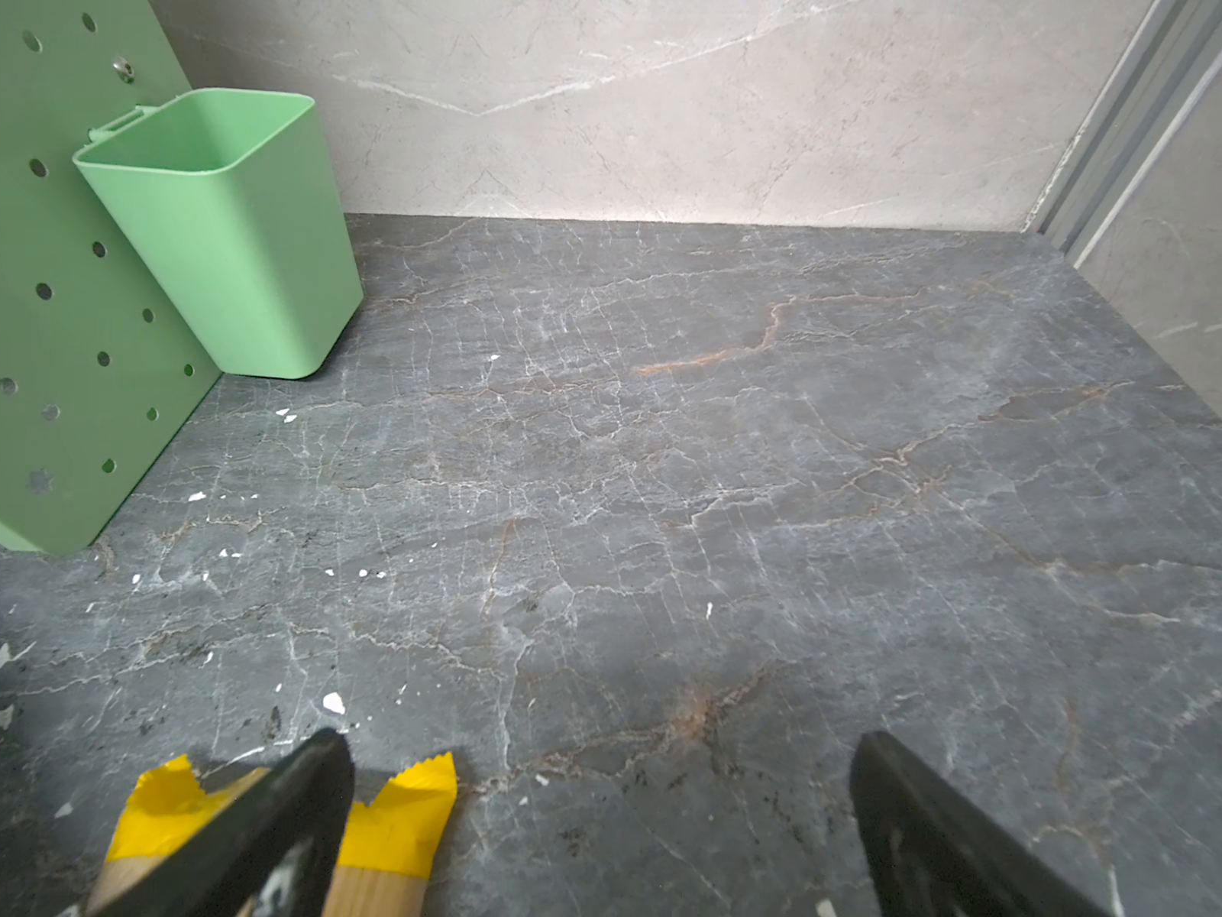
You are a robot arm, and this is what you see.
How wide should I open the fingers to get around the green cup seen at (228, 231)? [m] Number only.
0.093
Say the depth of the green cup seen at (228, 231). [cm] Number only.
21.0
